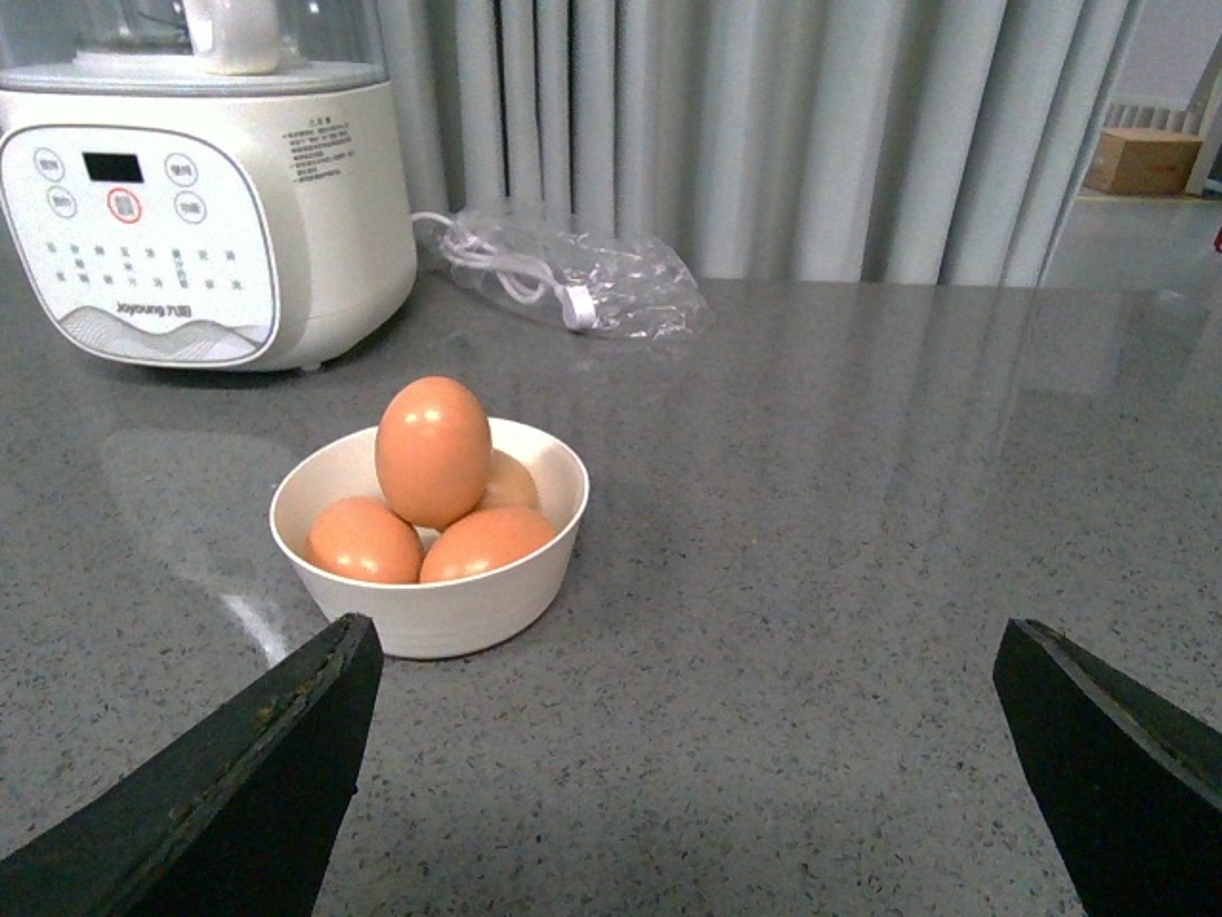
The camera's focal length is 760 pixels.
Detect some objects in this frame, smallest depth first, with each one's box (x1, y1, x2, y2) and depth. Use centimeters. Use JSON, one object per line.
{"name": "white bowl", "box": [269, 418, 588, 659], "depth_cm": 25.6}
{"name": "brown egg", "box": [374, 376, 493, 529], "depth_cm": 26.9}
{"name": "brown egg", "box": [420, 506, 556, 583], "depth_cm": 27.2}
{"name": "brown egg", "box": [306, 497, 424, 585], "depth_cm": 27.5}
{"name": "brown egg", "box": [477, 449, 538, 510], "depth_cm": 31.4}
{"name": "clear plastic bag", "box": [414, 199, 710, 340], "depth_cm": 59.4}
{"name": "white curtain", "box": [380, 0, 1140, 287], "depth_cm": 63.2}

